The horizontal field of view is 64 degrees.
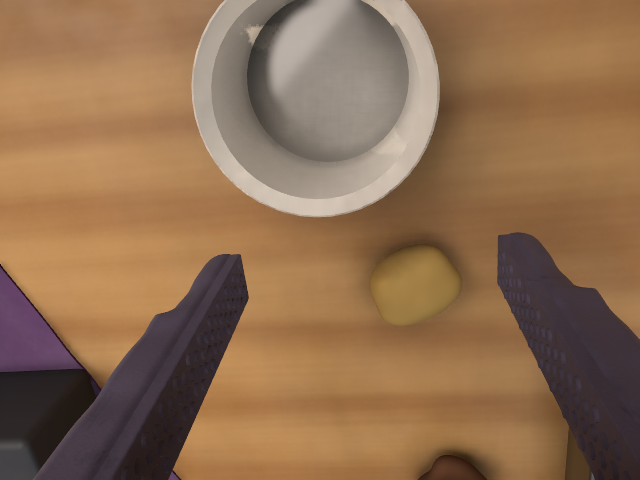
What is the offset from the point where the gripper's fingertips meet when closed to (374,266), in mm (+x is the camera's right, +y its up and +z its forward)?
(9, -3, 66)

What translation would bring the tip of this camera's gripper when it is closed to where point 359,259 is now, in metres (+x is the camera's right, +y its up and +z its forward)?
(0.002, 0.000, 0.065)

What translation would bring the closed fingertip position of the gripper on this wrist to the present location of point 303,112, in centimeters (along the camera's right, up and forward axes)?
(-2.2, 6.0, 4.0)

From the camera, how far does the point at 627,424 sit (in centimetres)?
8.3

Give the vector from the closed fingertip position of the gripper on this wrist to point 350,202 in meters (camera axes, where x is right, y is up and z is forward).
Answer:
(-0.006, 0.021, -0.001)

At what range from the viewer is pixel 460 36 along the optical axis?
194 mm

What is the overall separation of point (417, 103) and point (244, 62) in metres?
0.07

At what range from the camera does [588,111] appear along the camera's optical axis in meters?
0.20

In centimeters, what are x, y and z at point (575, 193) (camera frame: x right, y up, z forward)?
(10.5, 1.9, 21.3)

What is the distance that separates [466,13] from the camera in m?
0.19

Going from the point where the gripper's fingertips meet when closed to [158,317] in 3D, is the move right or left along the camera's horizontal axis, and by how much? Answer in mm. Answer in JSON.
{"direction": "left", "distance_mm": 57}

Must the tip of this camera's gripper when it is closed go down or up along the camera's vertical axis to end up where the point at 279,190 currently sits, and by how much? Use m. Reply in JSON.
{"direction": "up", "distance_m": 0.025}

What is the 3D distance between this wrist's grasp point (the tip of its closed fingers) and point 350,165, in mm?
52

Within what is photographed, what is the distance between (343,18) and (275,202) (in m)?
0.08

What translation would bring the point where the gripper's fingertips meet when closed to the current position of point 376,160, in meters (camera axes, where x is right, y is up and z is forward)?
(0.005, 0.038, 0.020)

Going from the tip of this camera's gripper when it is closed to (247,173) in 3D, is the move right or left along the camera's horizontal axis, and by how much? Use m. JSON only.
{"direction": "left", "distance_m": 0.039}

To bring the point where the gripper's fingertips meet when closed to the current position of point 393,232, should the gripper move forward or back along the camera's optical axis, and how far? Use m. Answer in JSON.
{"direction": "forward", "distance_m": 0.059}

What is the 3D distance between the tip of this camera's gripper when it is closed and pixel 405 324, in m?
0.06

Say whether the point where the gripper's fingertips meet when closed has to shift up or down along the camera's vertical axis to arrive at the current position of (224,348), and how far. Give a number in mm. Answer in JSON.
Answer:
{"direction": "down", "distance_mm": 21}

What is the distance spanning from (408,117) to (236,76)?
0.06 meters
